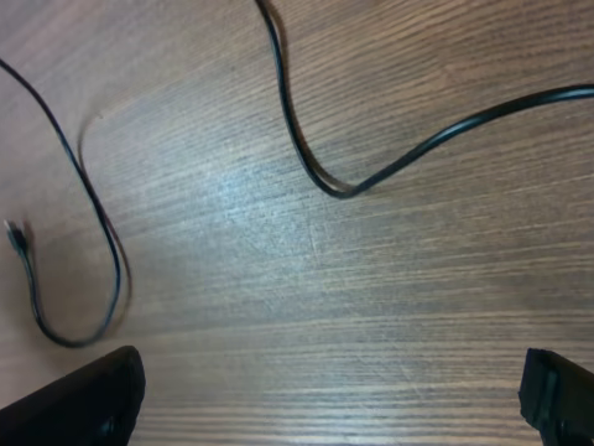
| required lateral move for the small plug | left |
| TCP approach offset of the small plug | 198 mm |
